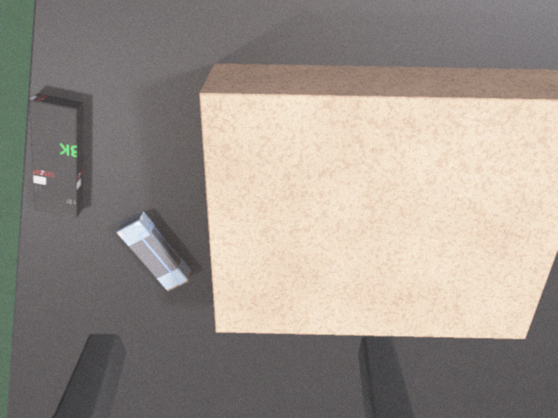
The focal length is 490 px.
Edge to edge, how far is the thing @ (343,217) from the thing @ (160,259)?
Around 2.9 centimetres.
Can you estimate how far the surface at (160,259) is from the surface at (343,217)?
Around 16.7 centimetres.
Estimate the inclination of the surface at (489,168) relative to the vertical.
Around 90 deg.
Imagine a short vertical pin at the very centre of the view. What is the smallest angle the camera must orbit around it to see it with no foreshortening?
Around 60 deg.
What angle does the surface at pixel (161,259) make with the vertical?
Around 89 deg.
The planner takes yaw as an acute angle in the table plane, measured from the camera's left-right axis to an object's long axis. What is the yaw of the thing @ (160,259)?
Around 60 deg.
